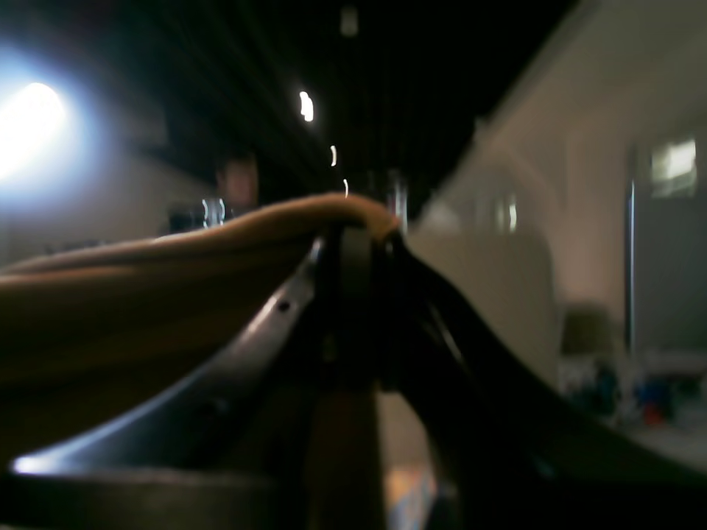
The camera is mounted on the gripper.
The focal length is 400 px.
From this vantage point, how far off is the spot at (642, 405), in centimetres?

Close to 84.1 centimetres.

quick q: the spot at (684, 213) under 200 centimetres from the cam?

Yes

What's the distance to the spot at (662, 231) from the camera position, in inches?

The depth is 31.6 inches.

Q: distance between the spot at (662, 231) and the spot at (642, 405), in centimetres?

I'd say 37.2 centimetres.

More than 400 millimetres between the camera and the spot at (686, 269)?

Yes

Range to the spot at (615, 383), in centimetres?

Depth: 86.9 centimetres.

